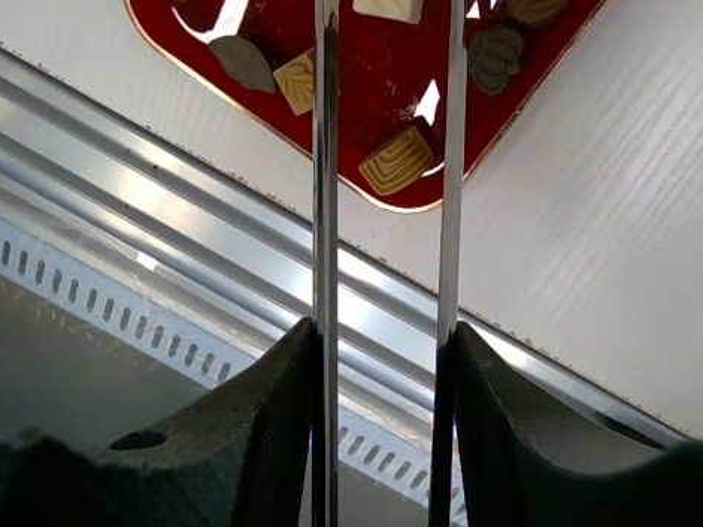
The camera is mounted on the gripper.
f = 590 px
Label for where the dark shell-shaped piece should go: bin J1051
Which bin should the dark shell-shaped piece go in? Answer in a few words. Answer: Bin J1051
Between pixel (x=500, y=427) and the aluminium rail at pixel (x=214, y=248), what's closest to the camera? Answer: Pixel (x=500, y=427).
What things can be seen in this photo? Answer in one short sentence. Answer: A red tray holding small tan and dark moulded pieces, a pale surface, metal rails, a slotted strip and a two-pronged metal gripper.
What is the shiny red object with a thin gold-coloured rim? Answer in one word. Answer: Tray
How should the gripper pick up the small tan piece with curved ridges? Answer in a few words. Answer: Gently, by its sides, without squeezing hard.
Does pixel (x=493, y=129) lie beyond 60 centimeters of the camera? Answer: No.
